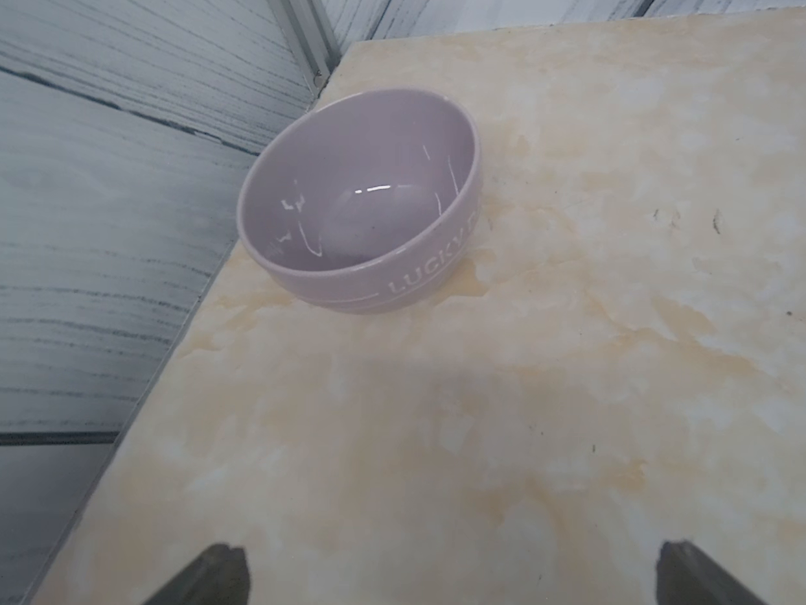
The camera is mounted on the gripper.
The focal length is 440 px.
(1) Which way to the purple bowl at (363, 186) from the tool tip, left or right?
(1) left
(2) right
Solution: (1) left
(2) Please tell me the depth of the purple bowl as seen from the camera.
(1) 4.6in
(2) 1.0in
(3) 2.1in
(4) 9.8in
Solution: (4) 9.8in
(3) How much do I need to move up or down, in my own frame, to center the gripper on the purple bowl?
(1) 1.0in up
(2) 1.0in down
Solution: (1) 1.0in up
